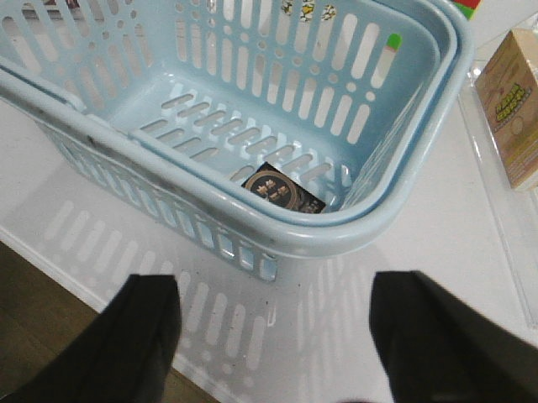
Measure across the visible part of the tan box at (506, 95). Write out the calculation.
True size ≈ 14.6 cm
Opposite edges: (506, 36), (506, 171)
Size in pixels = 171 - 36 = 135 px
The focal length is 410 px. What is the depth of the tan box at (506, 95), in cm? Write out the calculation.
Distance = focal length * true size / size in pixels = 410 * 14.6 / 135 = 44.3 cm
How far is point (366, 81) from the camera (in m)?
0.356
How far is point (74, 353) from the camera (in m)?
0.081
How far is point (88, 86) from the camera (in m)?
0.390
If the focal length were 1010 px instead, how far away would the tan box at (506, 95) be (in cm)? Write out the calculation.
Distance = focal length * true size / size in pixels = 1010 * 14.6 / 135 = 109.2 cm
